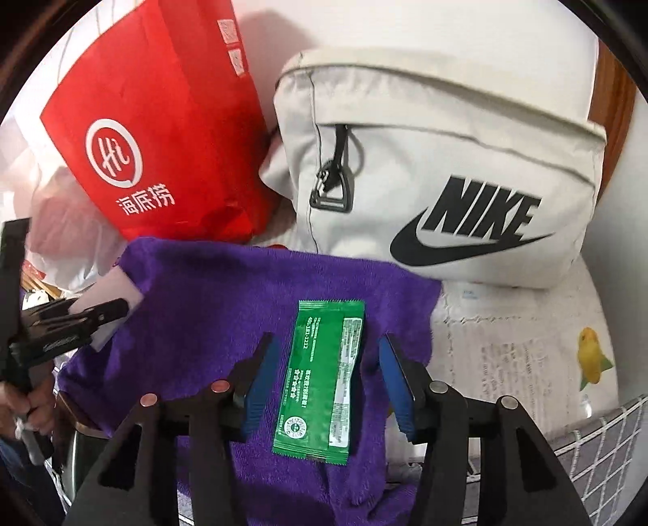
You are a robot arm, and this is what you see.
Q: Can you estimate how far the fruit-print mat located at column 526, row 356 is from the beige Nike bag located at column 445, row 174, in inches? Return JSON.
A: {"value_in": 6.6}
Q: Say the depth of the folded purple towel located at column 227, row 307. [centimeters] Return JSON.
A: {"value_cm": 21.9}
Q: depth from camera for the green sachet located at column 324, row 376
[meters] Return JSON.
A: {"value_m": 0.170}
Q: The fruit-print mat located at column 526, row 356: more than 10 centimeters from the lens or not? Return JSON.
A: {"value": true}
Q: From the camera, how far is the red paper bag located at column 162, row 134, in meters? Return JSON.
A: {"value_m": 0.143}
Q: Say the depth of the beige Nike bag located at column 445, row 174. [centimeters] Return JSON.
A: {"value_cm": 14.1}
